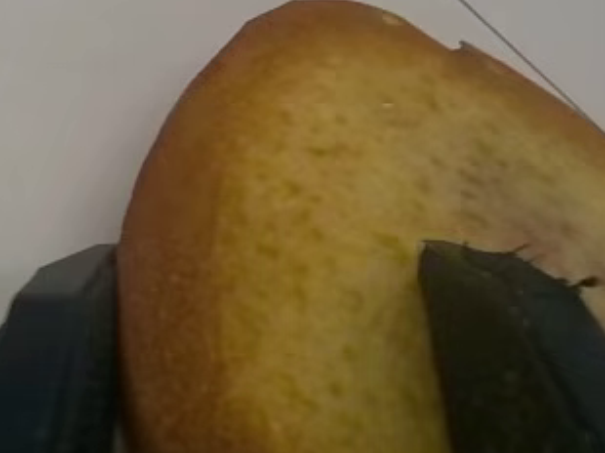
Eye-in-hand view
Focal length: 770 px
viewer distance to the spot at pixel (118, 383) = 0.087 m
the spot at pixel (555, 327) z distance from camera = 0.077 m
the spot at pixel (365, 65) observed depth = 0.122 m
distance from camera to the spot at pixel (522, 434) = 0.074 m
the spot at pixel (77, 258) camera depth = 0.094 m
